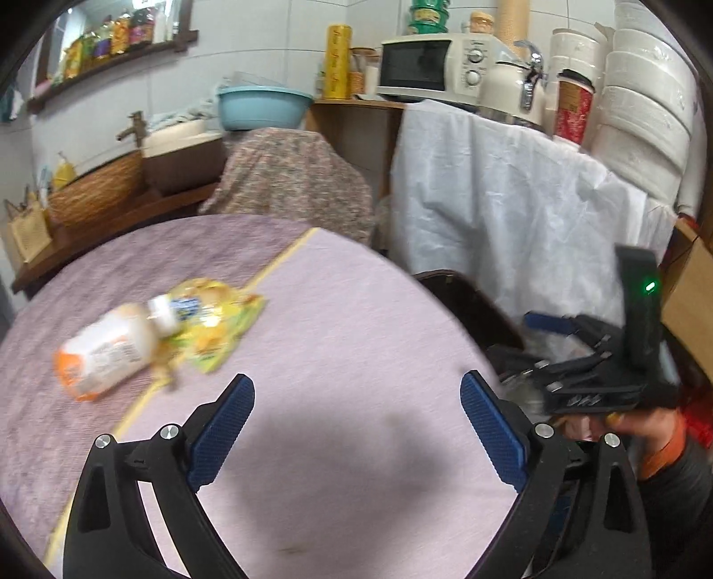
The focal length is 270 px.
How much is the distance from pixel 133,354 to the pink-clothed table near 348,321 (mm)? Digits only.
209

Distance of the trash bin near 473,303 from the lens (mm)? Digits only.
588

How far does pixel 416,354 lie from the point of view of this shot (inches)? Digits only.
9.6

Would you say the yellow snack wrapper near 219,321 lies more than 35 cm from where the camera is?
no

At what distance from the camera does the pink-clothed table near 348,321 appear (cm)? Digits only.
26.9

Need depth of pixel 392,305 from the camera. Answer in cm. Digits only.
29.1

